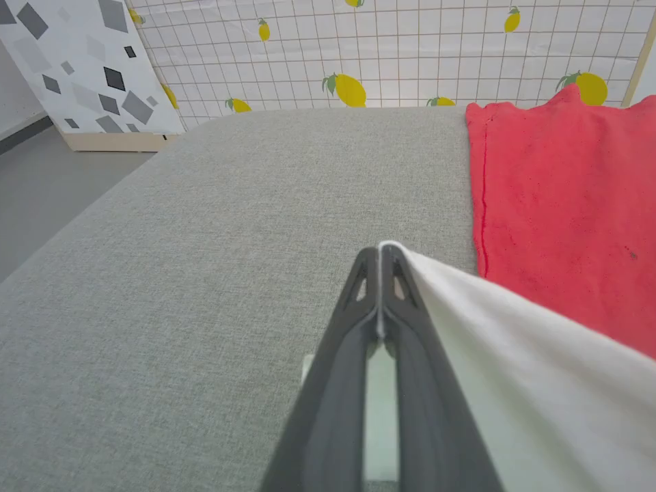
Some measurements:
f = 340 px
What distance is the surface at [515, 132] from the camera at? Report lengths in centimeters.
30.9 cm

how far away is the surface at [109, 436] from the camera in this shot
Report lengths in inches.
6.9 in

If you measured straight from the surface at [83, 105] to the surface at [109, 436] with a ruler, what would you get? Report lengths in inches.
55.3 in

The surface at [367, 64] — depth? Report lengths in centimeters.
84.2 cm

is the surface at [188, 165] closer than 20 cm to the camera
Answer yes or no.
no

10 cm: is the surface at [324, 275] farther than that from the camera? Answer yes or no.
yes

